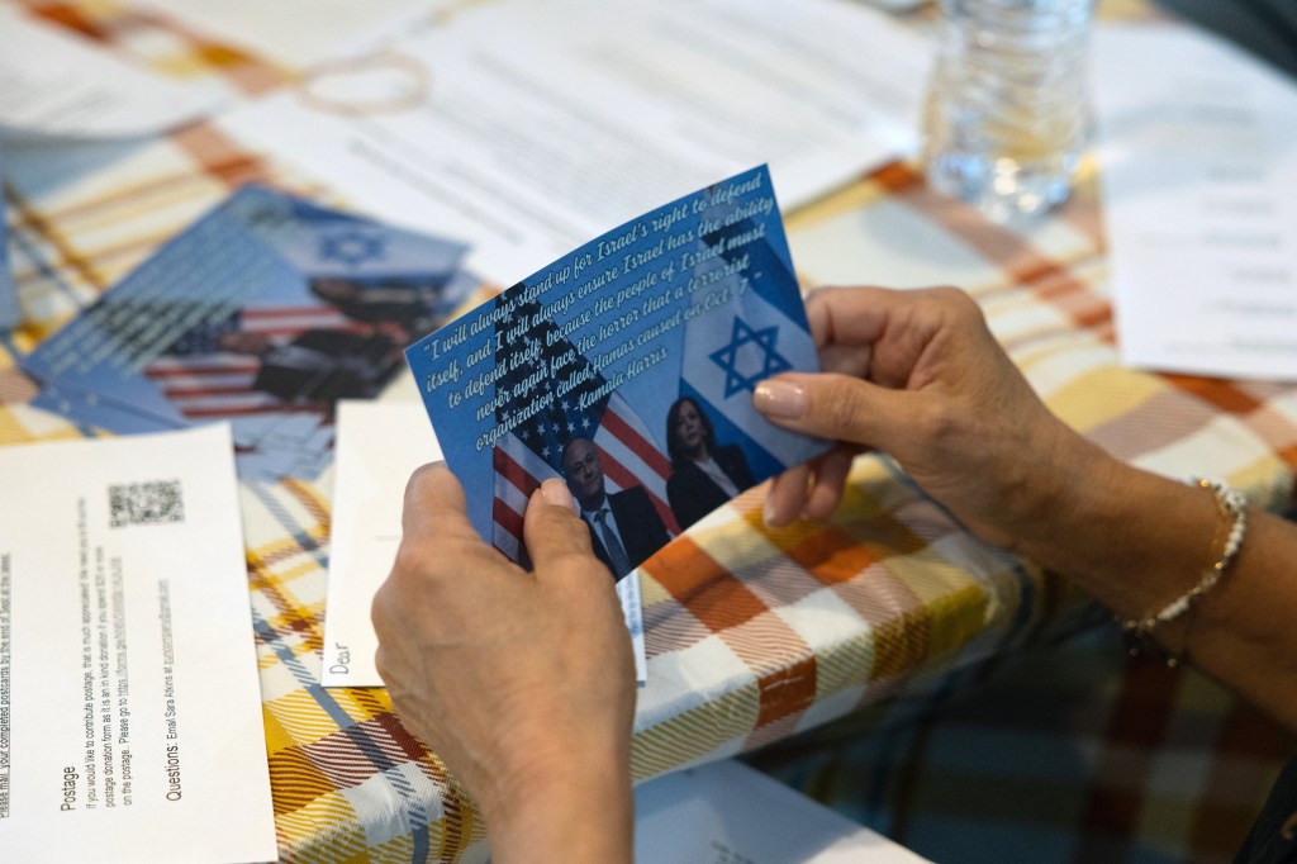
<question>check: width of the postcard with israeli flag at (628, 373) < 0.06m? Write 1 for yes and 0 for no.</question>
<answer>0</answer>
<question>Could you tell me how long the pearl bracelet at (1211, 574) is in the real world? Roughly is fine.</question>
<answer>I'd put the pearl bracelet at (1211, 574) at 0.07m.</answer>
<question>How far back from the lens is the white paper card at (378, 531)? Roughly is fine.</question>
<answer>Estimated at 0.72m.</answer>
